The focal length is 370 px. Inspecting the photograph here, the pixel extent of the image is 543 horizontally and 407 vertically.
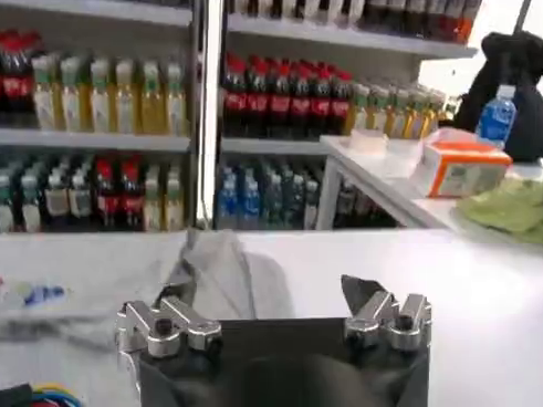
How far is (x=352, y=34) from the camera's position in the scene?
3.831ft

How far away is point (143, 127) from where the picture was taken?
3.680 feet

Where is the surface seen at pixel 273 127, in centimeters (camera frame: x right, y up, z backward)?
(0.6, 25.2, -122.8)

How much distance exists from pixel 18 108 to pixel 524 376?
125.2cm

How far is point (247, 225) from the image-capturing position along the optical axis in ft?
4.280

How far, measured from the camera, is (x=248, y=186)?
1.262 m

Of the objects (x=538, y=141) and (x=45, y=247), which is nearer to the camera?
(x=45, y=247)

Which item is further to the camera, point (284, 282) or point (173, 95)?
point (173, 95)

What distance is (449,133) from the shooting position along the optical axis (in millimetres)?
741

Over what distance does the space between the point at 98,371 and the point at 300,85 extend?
108.0cm

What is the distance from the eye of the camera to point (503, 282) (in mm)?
438

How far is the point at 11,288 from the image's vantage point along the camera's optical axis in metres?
0.323

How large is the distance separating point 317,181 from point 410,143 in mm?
360

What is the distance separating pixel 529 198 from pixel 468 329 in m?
0.327

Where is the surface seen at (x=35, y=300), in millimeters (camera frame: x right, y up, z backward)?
(-207, -85, -312)

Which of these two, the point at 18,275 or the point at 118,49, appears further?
the point at 118,49

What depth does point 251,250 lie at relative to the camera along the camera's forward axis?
17.12 inches

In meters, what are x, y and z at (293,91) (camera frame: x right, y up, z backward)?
(0.071, 0.364, -1.197)

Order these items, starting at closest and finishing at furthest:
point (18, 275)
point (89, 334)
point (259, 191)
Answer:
point (89, 334) → point (18, 275) → point (259, 191)

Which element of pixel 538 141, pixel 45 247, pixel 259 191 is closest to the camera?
pixel 45 247

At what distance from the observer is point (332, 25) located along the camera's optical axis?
1163 mm

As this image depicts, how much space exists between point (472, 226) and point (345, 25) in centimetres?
85.0

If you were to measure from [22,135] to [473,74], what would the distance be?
1.528 metres
